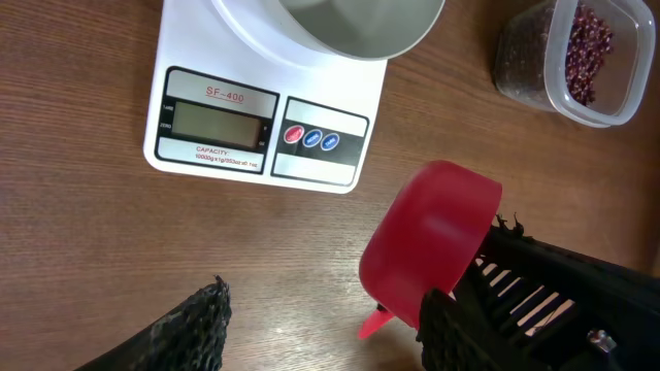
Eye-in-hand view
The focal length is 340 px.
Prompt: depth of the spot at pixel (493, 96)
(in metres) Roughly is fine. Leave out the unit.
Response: 0.35

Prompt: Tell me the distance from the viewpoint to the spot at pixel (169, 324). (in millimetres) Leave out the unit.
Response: 69

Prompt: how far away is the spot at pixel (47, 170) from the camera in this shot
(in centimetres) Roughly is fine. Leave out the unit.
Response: 19

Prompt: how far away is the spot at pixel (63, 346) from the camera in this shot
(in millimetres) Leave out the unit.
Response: 207

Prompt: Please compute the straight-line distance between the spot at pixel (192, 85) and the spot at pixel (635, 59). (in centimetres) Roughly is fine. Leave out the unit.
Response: 43

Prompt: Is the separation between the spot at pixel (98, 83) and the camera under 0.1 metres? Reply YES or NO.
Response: NO.

